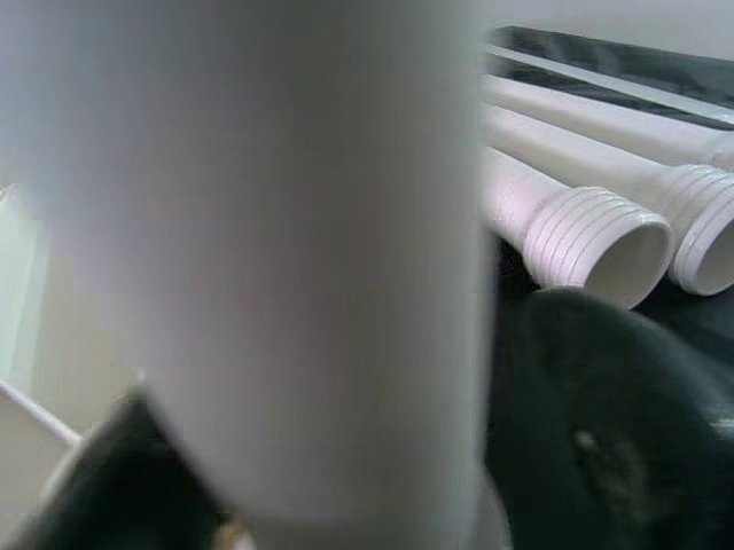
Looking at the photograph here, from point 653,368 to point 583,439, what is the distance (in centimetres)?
1.4

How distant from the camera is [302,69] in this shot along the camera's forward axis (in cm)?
5.0

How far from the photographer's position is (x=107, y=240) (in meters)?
0.065

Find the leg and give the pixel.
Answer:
[287, 251]

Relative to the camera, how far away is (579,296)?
0.072m

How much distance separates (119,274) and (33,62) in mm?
35

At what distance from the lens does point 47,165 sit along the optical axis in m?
0.079

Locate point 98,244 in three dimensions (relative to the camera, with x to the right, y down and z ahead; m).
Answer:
(-0.039, -0.004, 0.067)

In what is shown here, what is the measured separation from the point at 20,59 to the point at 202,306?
0.057m

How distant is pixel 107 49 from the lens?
48mm

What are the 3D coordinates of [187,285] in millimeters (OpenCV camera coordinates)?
(-23, 2, 60)

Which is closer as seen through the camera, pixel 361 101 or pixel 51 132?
pixel 361 101

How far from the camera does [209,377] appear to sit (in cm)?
6.3

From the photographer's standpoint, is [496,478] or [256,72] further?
[496,478]

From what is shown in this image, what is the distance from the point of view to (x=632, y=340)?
0.067 meters

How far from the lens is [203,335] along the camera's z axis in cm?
6.2
